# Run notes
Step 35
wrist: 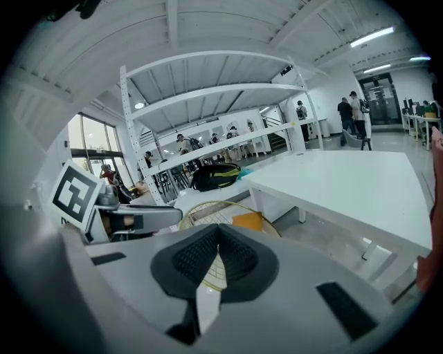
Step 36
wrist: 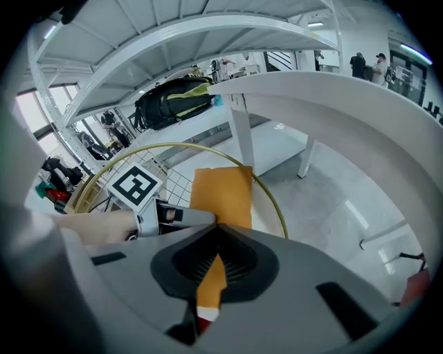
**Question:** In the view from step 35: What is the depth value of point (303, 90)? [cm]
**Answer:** Estimated at 89.9 cm.

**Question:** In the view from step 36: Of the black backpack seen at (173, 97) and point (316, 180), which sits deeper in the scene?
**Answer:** Point (316, 180), I'd say.

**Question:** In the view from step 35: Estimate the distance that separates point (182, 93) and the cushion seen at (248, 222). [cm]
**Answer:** Looks like 157.8 cm.

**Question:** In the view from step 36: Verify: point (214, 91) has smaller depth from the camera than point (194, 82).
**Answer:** yep

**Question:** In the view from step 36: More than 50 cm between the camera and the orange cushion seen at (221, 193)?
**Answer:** nope

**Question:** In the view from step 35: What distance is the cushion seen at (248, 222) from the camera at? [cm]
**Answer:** 54.6 cm from the camera.

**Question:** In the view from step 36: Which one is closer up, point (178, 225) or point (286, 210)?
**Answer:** point (178, 225)

